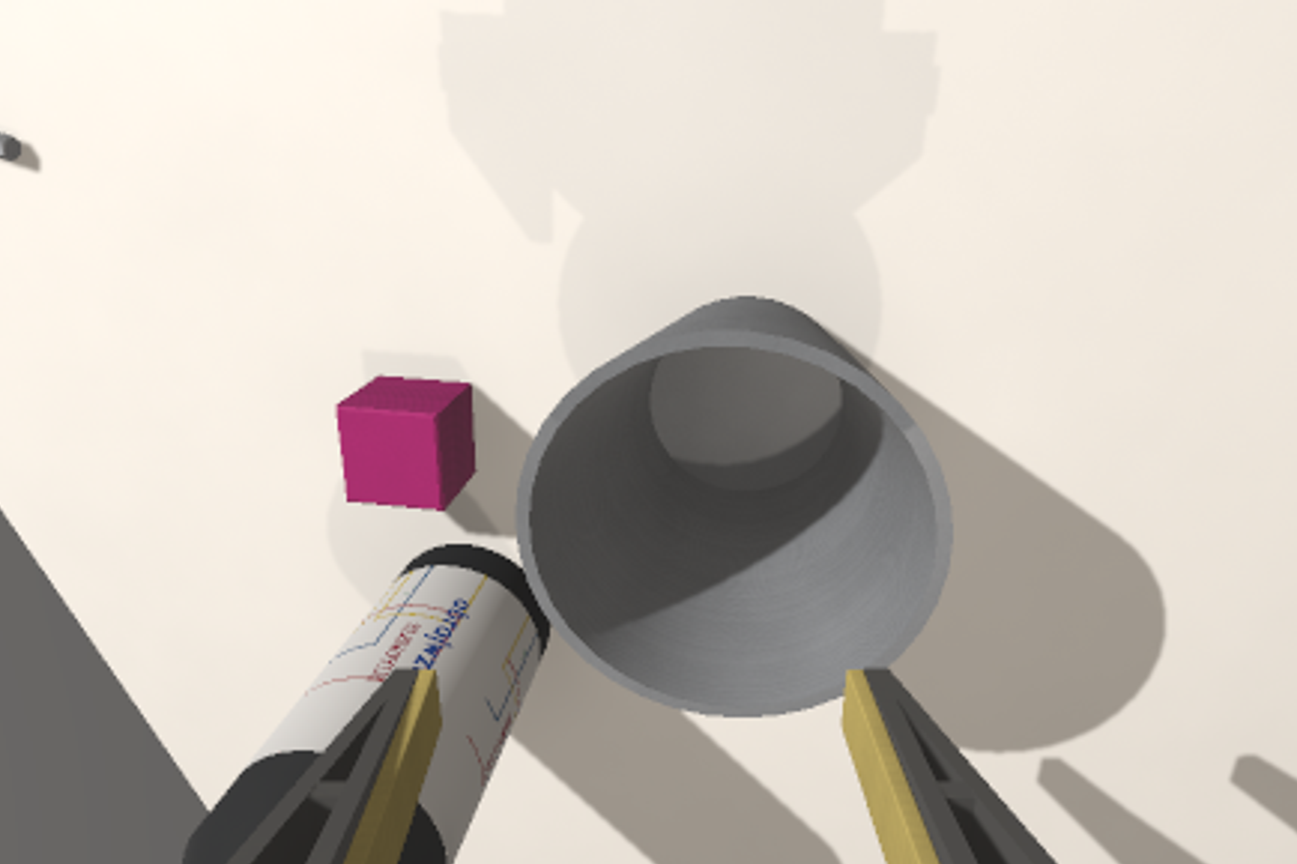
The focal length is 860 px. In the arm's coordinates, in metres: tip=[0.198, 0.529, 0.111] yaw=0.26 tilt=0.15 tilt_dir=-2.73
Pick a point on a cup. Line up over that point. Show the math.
Cup: pixel (733, 515)
Where the gripper would land: (716, 384)
Offset right in the picture ≈ 0.008 m
Offset up in the picture ≈ -0.035 m
Picture right, in the arm's axes = (cos(yaw), sin(yaw)) = (cos(0.26), sin(0.26)) = (0.966, 0.257)
Picture up, in the arm's axes = (-sin(yaw), cos(yaw)) = (-0.257, 0.966)
Move = offset right × picture right + offset up × picture up = 0.008 × (0.966, 0.257) + (-0.035) × (-0.257, 0.966) = (0.017, -0.032) m
Target = tip + move = (0.198, 0.529) + (0.017, -0.032) = (0.215, 0.497) m
Length of the move = √(0.017² + (-0.032)²) = 0.036 m
Lined up before the move (within 0.02 m)? 0.036 ≥ 0.02, so no
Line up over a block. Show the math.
Block: pixel (407, 440)
Where the gripper would land: (716, 384)
Offset right in the picture ≈ -0.085 m
Offset up in the picture ≈ -0.013 m
Picture right, in the arm's axes = (cos(yaw), sin(yaw)) = (cos(0.26), sin(0.26)) = (0.966, 0.257)
Picture up, in the arm's axes = (-sin(yaw), cos(yaw)) = (-0.257, 0.966)
Move = offset right × picture right + offset up × picture up = -0.085 × (0.966, 0.257) + (-0.013) × (-0.257, 0.966) = (-0.079, -0.034) m
Target = tip + move = (0.198, 0.529) + (-0.079, -0.034) = (0.119, 0.495) m
Length of the move = √((-0.079)² + (-0.034)²) = 0.086 m
Lined up before the move (within 0.02 m)? 0.086 ≥ 0.02, so no
